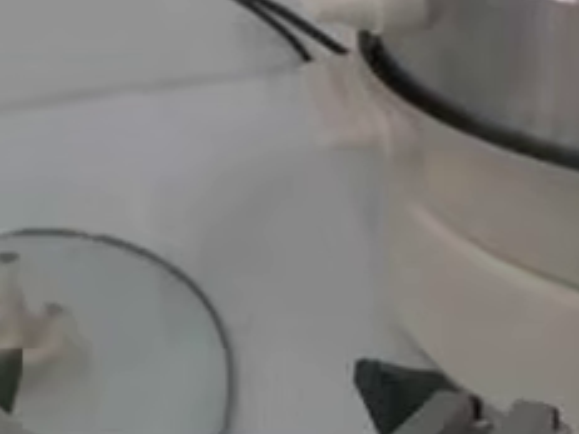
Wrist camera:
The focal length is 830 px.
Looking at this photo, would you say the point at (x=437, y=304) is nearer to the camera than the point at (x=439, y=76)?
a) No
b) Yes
a
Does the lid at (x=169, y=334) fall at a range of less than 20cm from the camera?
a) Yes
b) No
b
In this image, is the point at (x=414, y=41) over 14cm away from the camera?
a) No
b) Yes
b
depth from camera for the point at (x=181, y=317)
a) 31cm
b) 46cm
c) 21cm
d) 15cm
b
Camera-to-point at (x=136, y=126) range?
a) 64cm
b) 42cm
a
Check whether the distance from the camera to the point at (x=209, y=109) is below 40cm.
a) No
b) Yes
a
